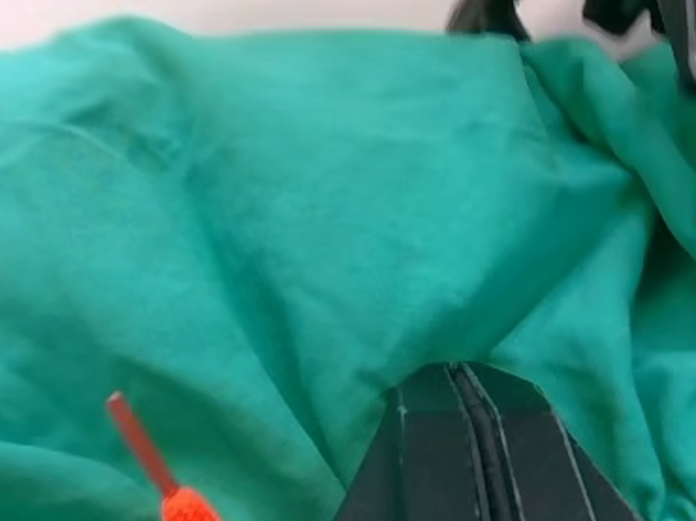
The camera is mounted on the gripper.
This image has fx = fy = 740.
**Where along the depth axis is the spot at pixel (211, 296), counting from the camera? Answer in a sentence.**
The spot at pixel (211, 296) sits 9.8 centimeters from the camera.

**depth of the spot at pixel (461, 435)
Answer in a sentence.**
The spot at pixel (461, 435) has a depth from the camera of 7.1 centimeters.

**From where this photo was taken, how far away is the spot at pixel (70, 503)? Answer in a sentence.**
As far as I can tell, the spot at pixel (70, 503) is 8.5 centimeters from the camera.

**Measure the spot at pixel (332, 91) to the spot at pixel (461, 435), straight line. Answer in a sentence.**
Measured point to point, the spot at pixel (332, 91) and the spot at pixel (461, 435) are 6.8 centimeters apart.

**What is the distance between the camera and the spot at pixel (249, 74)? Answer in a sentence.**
The z-distance from the camera to the spot at pixel (249, 74) is 12.2 centimeters.

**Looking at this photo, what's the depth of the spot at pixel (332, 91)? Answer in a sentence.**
Relative to the camera, the spot at pixel (332, 91) sits at a depth of 12.1 centimeters.

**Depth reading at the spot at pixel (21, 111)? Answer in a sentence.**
In this image, the depth of the spot at pixel (21, 111) is roughly 11.2 centimeters.

